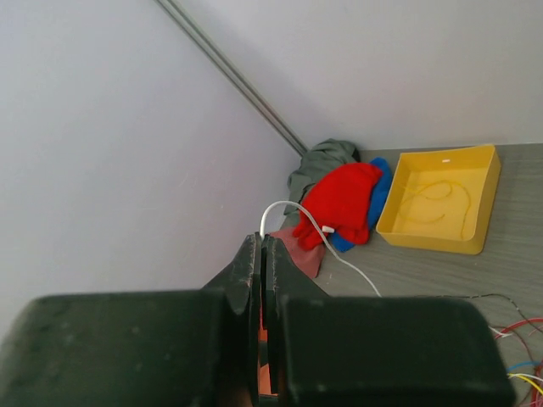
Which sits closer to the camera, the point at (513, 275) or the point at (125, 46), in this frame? the point at (513, 275)
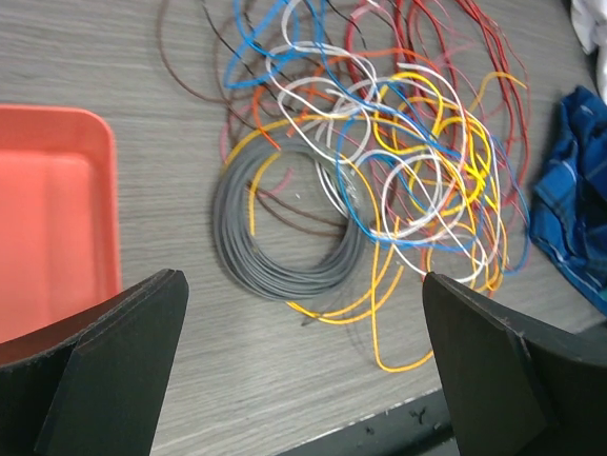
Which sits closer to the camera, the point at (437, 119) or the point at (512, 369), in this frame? the point at (512, 369)
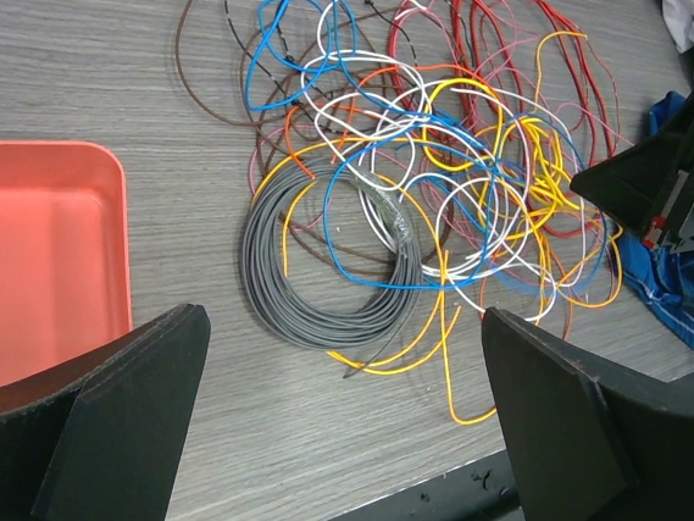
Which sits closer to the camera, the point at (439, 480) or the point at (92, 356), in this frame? the point at (92, 356)
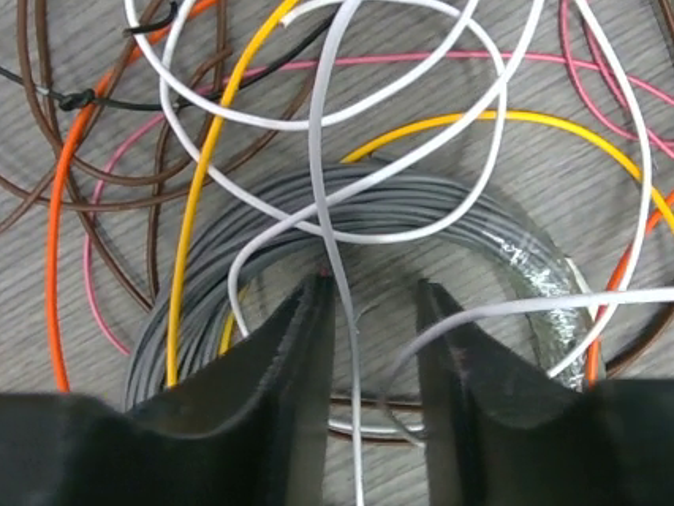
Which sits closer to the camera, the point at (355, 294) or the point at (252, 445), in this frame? the point at (252, 445)
